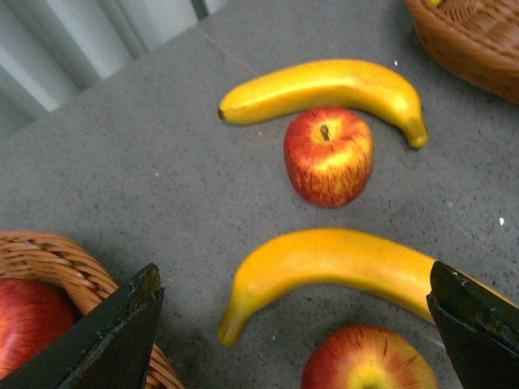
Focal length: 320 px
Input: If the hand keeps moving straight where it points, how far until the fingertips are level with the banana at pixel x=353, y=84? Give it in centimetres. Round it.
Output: 22cm
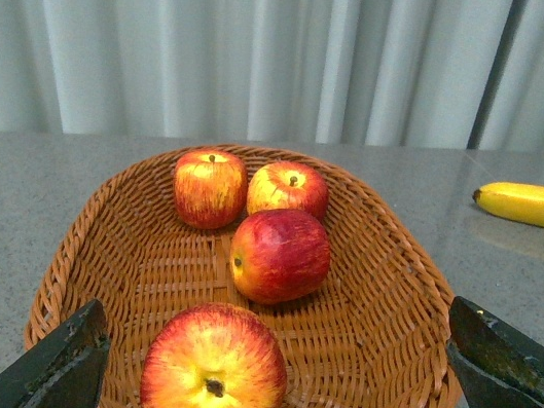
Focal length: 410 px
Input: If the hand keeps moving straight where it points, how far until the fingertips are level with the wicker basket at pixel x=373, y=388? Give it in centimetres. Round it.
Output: 8cm
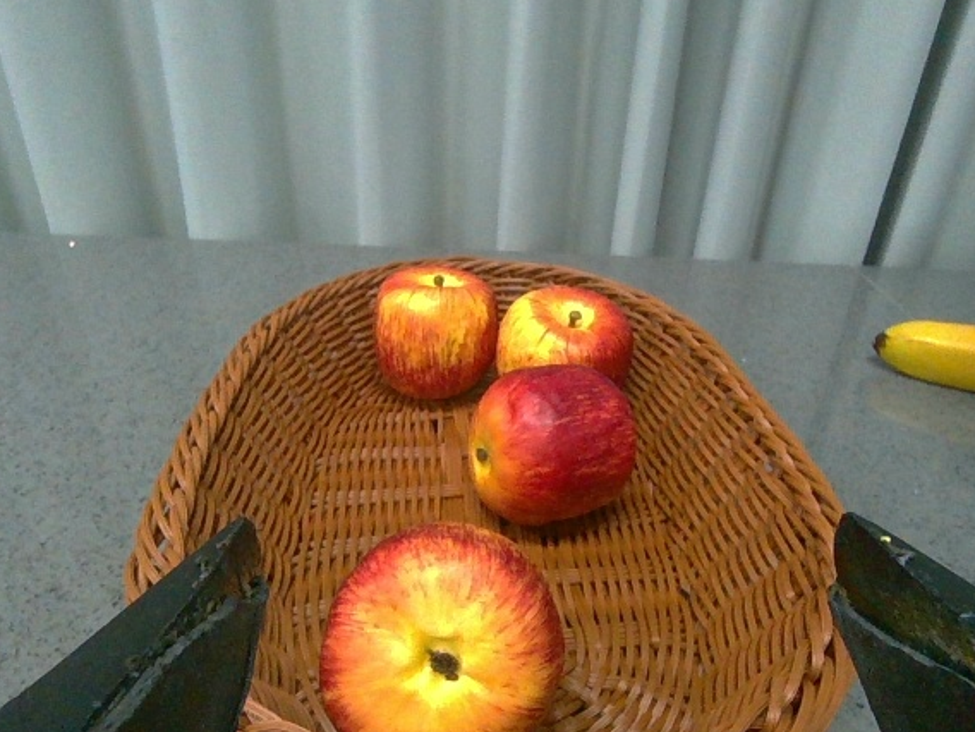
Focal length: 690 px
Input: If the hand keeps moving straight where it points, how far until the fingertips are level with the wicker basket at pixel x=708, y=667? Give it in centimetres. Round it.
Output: 8cm
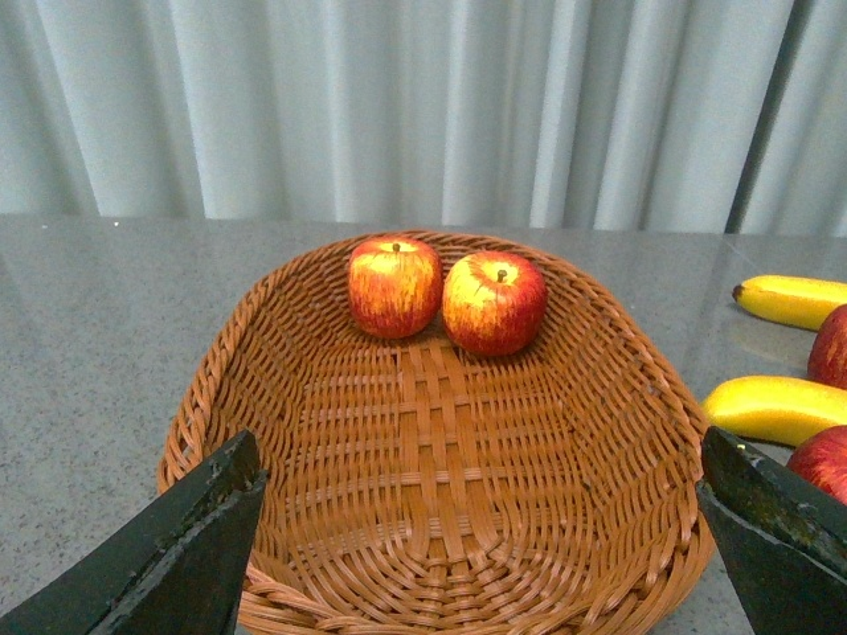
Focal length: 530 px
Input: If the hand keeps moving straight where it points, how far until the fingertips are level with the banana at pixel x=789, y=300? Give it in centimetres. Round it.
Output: 31cm
